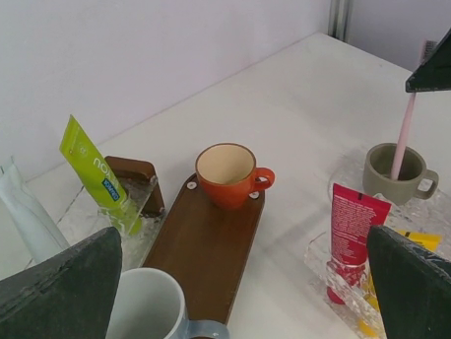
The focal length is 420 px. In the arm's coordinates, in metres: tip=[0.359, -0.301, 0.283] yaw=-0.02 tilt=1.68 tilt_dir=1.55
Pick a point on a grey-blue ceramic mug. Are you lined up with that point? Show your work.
Grey-blue ceramic mug: at (146, 322)
Where the gripper would land if lowered straight down: below the picture
Error right in the picture ≈ -0.085 m
Error up in the picture ≈ 0.070 m
Picture right, in the arm's axes = (cos(yaw), sin(yaw)) = (cos(-0.02), sin(-0.02)) = (1.000, -0.020)
Picture up, in the arm's axes = (-sin(yaw), cos(yaw)) = (0.020, 1.000)
Move = error right * picture right + error up * picture up = -0.085 * (1.000, -0.020) + 0.070 * (0.020, 1.000) = (-0.084, 0.072) m
Goal = tip + move = (0.359, -0.301) + (-0.084, 0.072) = (0.275, -0.229) m
Length of the move = sqrt((-0.084)^2 + 0.072^2) = 0.111 m
Lined up (within 0.02 m)? 0.111 >= 0.02, so no
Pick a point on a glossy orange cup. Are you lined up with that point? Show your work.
Glossy orange cup: at (227, 174)
Where the gripper would land if lowered straight down: below the picture
Error right in the picture ≈ -0.028 m
Error up in the picture ≈ 0.248 m
Picture right, in the arm's axes = (cos(yaw), sin(yaw)) = (cos(-0.02), sin(-0.02)) = (1.000, -0.020)
Picture up, in the arm's axes = (-sin(yaw), cos(yaw)) = (0.020, 1.000)
Move = error right * picture right + error up * picture up = -0.028 * (1.000, -0.020) + 0.248 * (0.020, 1.000) = (-0.023, 0.249) m
Goal = tip + move = (0.359, -0.301) + (-0.023, 0.249) = (0.336, -0.052) m
Length of the move = sqrt((-0.023)^2 + 0.249^2) = 0.250 m
Lined up (within 0.02 m)? 0.250 >= 0.02, so no
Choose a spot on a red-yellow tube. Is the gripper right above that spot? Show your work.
Red-yellow tube: at (352, 235)
Where the gripper would land if lowered straight down: below the picture
Error right in the picture ≈ 0.081 m
Error up in the picture ≈ 0.127 m
Picture right, in the arm's axes = (cos(yaw), sin(yaw)) = (cos(-0.02), sin(-0.02)) = (1.000, -0.020)
Picture up, in the arm's axes = (-sin(yaw), cos(yaw)) = (0.020, 1.000)
Move = error right * picture right + error up * picture up = 0.081 * (1.000, -0.020) + 0.127 * (0.020, 1.000) = (0.084, 0.125) m
Goal = tip + move = (0.359, -0.301) + (0.084, 0.125) = (0.443, -0.176) m
Length of the move = sqrt(0.084^2 + 0.125^2) = 0.151 m
Lined up (within 0.02 m)? 0.151 >= 0.02, so no
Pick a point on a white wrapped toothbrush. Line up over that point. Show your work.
White wrapped toothbrush: at (27, 213)
Where the gripper would land if lowered straight down: below the picture
Error right in the picture ≈ -0.181 m
Error up in the picture ≈ 0.133 m
Picture right, in the arm's axes = (cos(yaw), sin(yaw)) = (cos(-0.02), sin(-0.02)) = (1.000, -0.020)
Picture up, in the arm's axes = (-sin(yaw), cos(yaw)) = (0.020, 1.000)
Move = error right * picture right + error up * picture up = -0.181 * (1.000, -0.020) + 0.133 * (0.020, 1.000) = (-0.178, 0.137) m
Goal = tip + move = (0.359, -0.301) + (-0.178, 0.137) = (0.181, -0.164) m
Length of the move = sqrt((-0.178)^2 + 0.137^2) = 0.225 m
Lined up before moving (within 0.02 m)? 0.225 >= 0.02, so no
